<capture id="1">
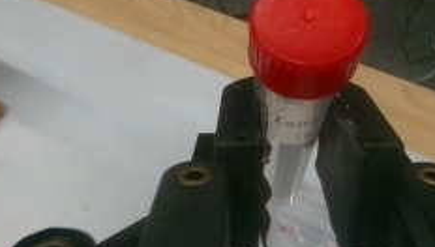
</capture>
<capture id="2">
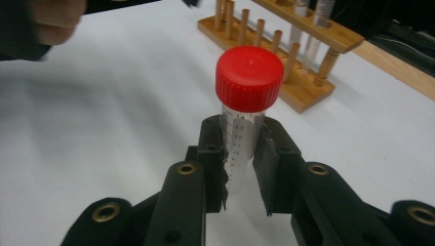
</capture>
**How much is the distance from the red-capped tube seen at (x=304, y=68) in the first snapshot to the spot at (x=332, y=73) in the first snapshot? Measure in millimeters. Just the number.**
5

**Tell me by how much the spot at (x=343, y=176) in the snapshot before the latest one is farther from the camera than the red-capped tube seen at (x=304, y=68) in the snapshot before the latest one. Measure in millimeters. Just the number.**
24

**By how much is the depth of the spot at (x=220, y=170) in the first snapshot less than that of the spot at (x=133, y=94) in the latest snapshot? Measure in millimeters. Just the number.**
218

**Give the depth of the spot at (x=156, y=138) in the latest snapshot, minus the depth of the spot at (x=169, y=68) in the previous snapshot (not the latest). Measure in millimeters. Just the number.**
-102

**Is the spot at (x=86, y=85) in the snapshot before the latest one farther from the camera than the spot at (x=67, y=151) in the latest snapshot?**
yes

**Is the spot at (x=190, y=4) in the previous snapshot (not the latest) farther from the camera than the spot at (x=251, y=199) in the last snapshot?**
yes

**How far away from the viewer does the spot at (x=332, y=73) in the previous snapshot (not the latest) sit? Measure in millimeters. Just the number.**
58

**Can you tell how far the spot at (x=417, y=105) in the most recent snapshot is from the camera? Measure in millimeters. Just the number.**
304

